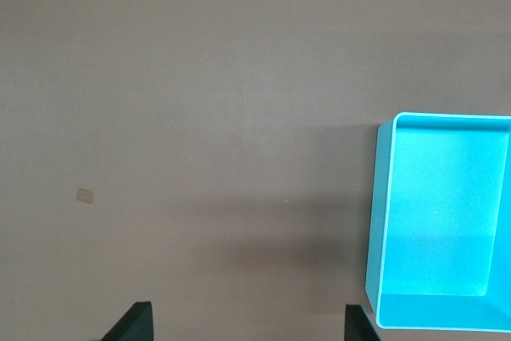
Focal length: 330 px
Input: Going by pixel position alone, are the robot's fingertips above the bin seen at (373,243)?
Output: no
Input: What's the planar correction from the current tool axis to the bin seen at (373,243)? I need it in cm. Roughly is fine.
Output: right: 18; down: 7
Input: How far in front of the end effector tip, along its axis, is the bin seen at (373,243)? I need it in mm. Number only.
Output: 372
